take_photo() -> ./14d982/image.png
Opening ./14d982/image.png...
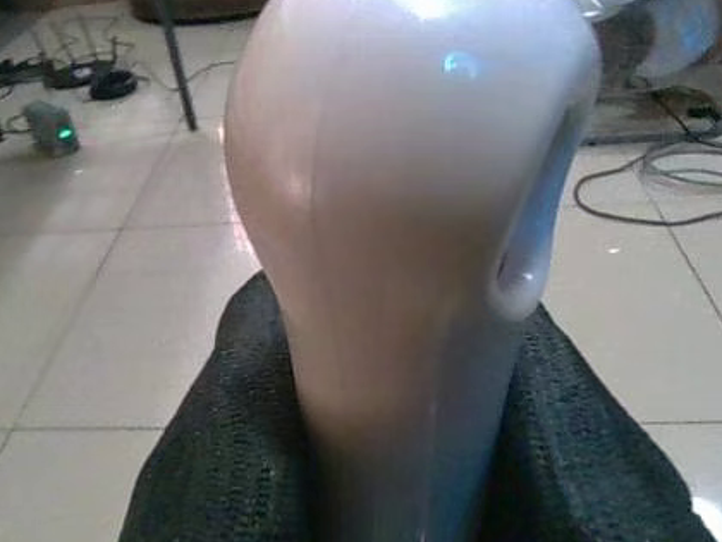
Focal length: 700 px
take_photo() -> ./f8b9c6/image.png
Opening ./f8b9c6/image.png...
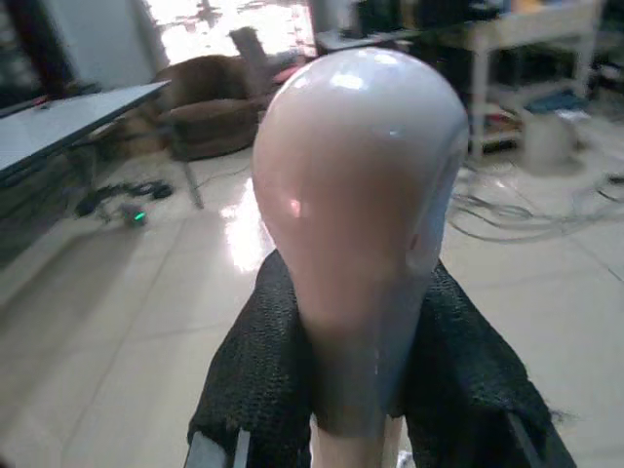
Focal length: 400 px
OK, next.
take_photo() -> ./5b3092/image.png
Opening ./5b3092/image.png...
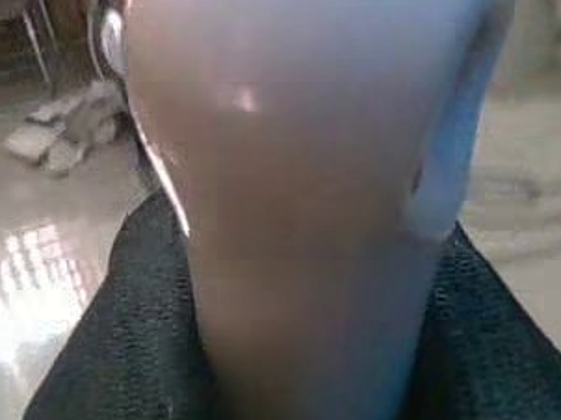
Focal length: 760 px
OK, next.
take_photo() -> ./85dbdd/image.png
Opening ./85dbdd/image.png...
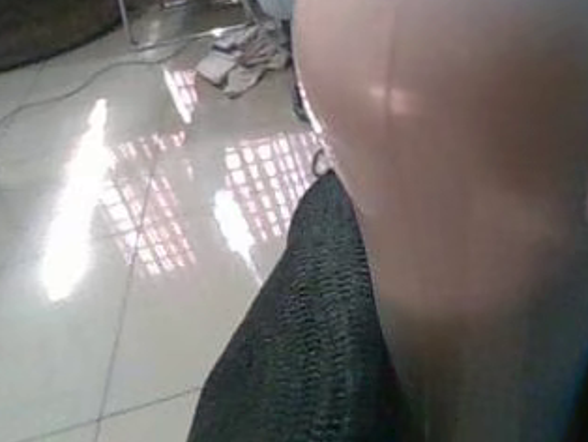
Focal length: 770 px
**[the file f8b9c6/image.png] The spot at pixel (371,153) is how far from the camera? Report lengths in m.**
0.067 m

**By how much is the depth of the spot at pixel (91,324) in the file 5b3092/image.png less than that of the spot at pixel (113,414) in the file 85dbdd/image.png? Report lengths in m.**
1.119 m

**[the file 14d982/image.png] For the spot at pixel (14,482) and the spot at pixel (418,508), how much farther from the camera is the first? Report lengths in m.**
0.816 m

